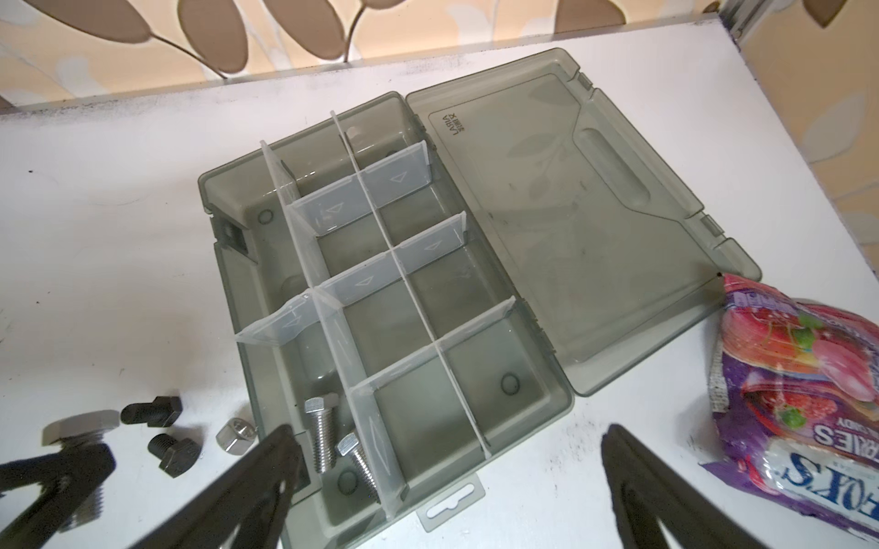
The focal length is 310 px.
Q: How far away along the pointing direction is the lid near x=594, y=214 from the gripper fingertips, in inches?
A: 8.8 in.
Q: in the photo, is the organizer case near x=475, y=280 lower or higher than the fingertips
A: The organizer case near x=475, y=280 is higher in the photo.
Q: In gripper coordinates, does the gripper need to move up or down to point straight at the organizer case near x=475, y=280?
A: It's down in the gripper's frame.
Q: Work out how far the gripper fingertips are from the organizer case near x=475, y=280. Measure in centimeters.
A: Around 18.9 cm to the organizer case near x=475, y=280.
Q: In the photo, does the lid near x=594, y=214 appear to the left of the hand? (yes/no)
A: No
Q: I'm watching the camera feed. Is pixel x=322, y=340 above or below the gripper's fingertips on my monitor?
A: In the 2D image, pixel x=322, y=340 is above the gripper's fingertips.
